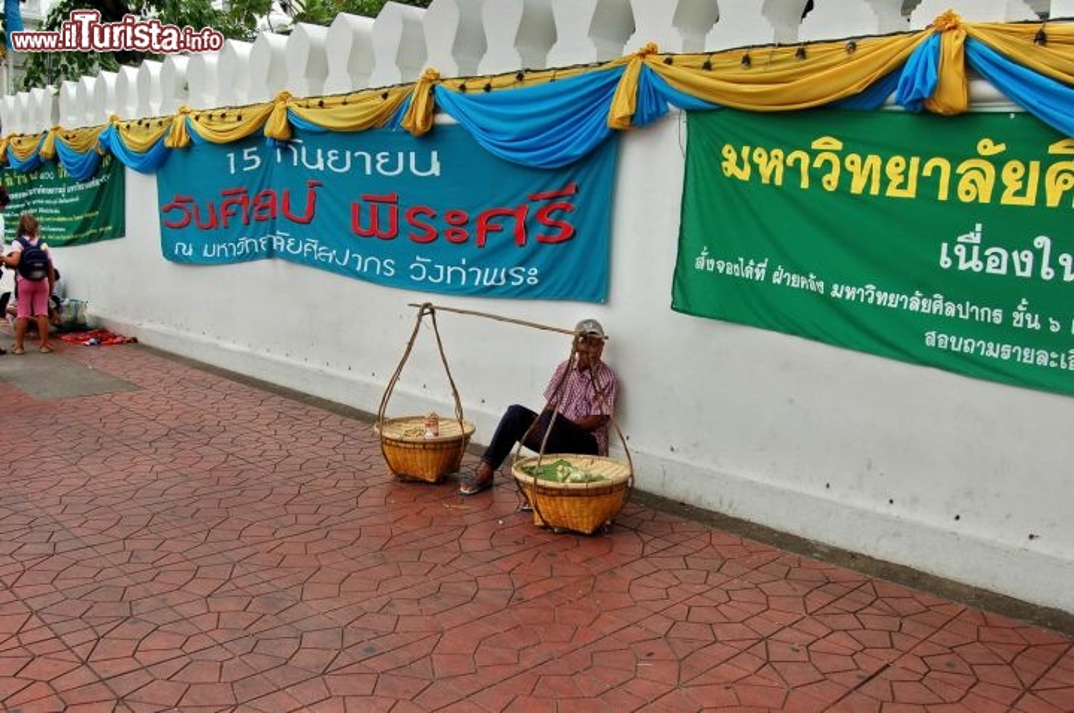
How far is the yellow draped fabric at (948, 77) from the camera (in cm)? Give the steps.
Edge pixels: (962, 27), (945, 115)
Actual span ≈ 39.3 cm
Apparent span = sqrt((962 - 945)^2 + (115 - 27)^2) = 90 px
Focal length ≈ 930 px
Depth = focal length * actual span / apparent span = 930 * 39.3 / 90 = 406.1 cm
